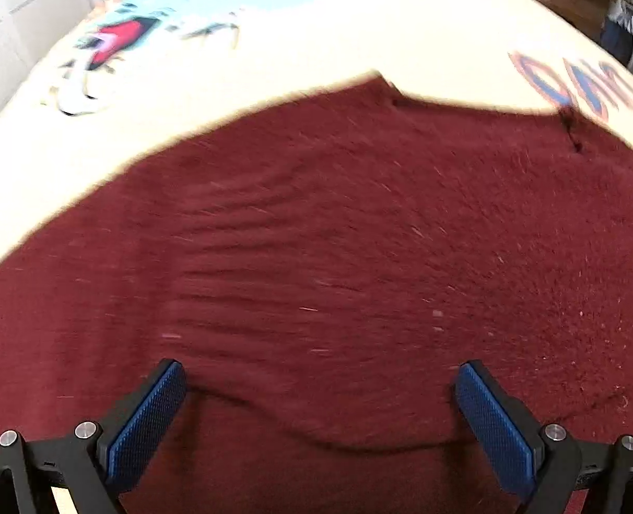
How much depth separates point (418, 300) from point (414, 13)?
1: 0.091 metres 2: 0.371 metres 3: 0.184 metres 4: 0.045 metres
3
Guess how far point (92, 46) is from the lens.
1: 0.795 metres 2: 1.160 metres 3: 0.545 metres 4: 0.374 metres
4
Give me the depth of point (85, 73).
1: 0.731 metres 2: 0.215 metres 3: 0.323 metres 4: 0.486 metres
3
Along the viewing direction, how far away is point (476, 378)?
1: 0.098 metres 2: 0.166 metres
1
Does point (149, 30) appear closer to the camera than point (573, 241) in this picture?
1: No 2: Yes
1
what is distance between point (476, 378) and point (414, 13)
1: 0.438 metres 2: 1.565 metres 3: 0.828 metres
1
